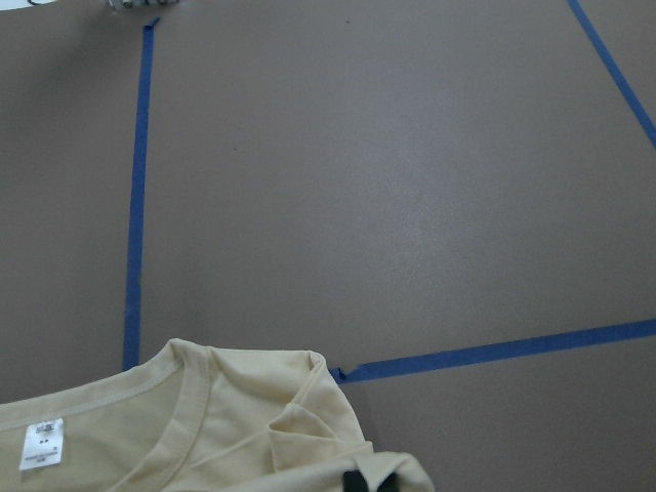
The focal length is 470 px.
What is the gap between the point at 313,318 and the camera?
30.3 cm

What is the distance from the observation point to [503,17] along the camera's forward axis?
438 millimetres

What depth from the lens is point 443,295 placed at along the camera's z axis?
0.31 m

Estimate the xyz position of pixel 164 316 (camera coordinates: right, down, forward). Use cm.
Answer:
(-10.6, 4.6, 30.6)

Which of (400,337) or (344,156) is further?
(344,156)

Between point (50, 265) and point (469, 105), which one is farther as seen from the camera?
point (469, 105)

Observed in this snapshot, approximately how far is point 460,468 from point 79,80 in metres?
0.42

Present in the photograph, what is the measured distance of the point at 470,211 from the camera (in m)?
0.34

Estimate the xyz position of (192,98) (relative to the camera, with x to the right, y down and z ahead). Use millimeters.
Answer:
(-116, -123, 400)

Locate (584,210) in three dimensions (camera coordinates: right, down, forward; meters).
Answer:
(0.181, -0.024, 0.335)

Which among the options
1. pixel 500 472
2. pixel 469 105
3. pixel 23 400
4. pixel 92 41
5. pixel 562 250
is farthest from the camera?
pixel 92 41

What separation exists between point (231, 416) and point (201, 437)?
0.063 ft

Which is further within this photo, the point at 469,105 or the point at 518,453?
the point at 469,105

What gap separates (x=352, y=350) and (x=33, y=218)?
250 mm

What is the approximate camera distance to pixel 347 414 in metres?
0.27

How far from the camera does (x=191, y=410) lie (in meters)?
0.28

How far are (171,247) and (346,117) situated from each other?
172 mm

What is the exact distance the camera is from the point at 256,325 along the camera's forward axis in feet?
0.99

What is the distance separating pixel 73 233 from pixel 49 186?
0.168ft

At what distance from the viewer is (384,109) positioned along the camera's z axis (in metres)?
0.39

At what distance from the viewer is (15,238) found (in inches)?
13.30

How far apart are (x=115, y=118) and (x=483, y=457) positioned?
14.46 inches

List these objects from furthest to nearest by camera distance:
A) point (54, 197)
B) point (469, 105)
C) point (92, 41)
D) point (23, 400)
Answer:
point (92, 41), point (469, 105), point (54, 197), point (23, 400)
